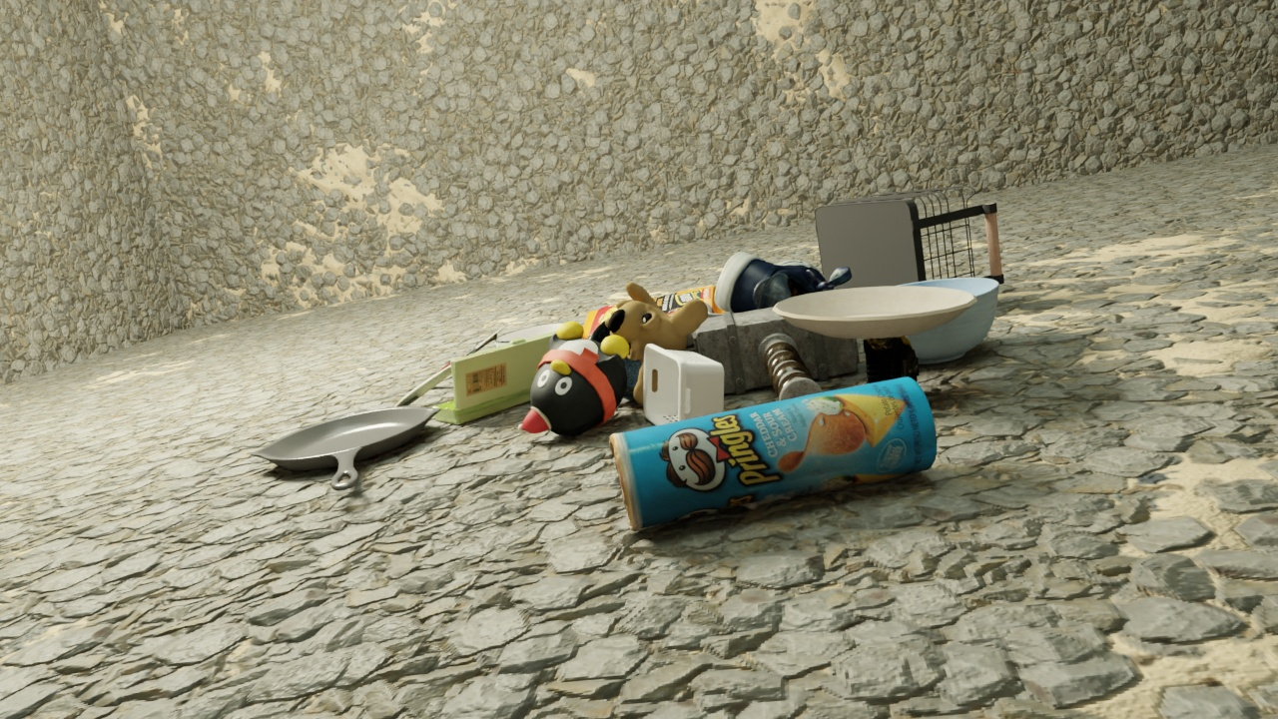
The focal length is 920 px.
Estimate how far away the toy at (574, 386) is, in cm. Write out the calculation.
Edges: (574, 321), (538, 433)
True size ≈ 12.4 cm
Apparent size = sqrt((574 - 538)^2 + (433 - 321)^2) = 118 px
Depth = focal length * true size / apparent size = 920 * 12.4 / 118 = 96.7 cm
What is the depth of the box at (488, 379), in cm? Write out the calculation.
Edges: (434, 419), (557, 324)
True size ≈ 19.7 cm
Apparent size = sqrt((557 - 434)^2 + (419 - 324)^2) = 155 px
Depth = focal length * true size / apparent size = 920 * 19.7 / 155 = 116.9 cm
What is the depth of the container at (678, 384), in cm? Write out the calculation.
Edges: (642, 384), (724, 384)
True size ≈ 8.2 cm
Apparent size = 724 - 642 = 82 px
Depth = focal length * true size / apparent size = 920 * 8.2 / 82 = 92.0 cm
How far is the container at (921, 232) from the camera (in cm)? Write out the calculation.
Edges: (816, 239), (998, 234)
True size ≈ 25.4 cm
Apparent size = sqrt((998 - 816)^2 + (239 - 234)^2) = 182 px
Depth = focal length * true size / apparent size = 920 * 25.4 / 182 = 128.4 cm
